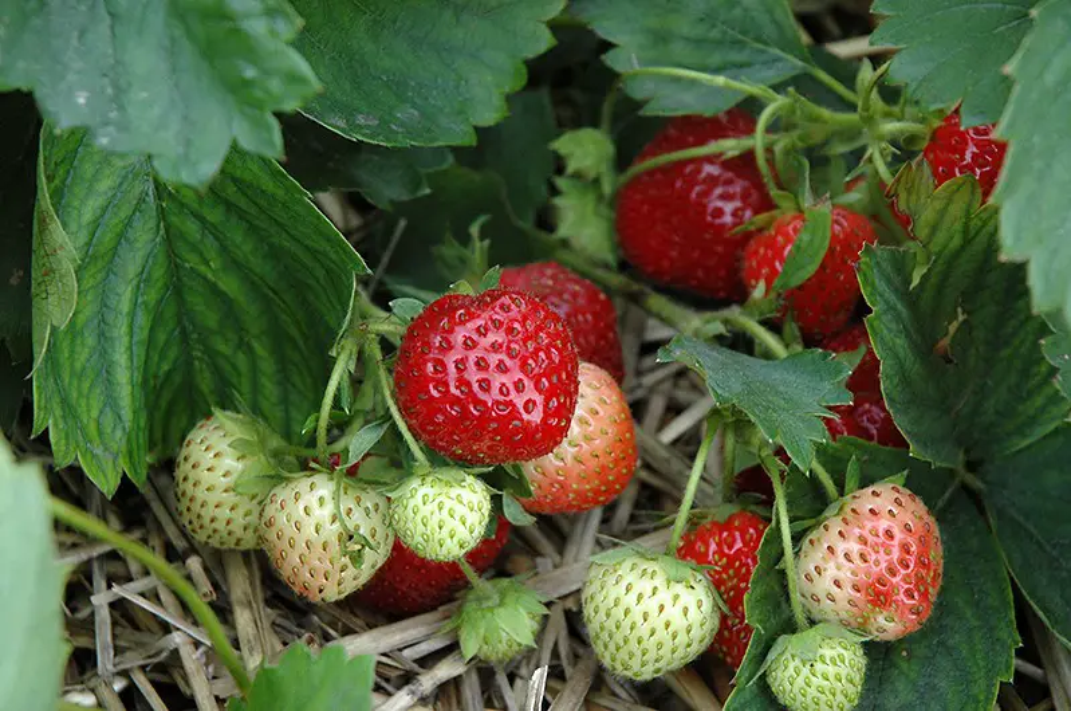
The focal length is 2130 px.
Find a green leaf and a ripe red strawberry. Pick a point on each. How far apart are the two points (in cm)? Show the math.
Green leaf: pixel (184, 305), depth ≈ 40.4 cm
Ripe red strawberry: pixel (693, 208), depth ≈ 45.3 cm
Gap in the image plane ≈ 10.3 cm
Depth gap = 45.3 - 40.4 = 4.9 cm
Distance = sqrt(gap in the image plane^2 + depth gap^2) = sqrt(10.3^2 + 4.9^2) = 11.4 cm
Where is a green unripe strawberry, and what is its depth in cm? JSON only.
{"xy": [648, 613], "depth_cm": 37.5}
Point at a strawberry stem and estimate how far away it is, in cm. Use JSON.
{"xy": [164, 577], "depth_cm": 36.5}
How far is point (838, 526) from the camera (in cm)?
37.8
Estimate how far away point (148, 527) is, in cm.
42.3
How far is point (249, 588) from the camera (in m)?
0.41
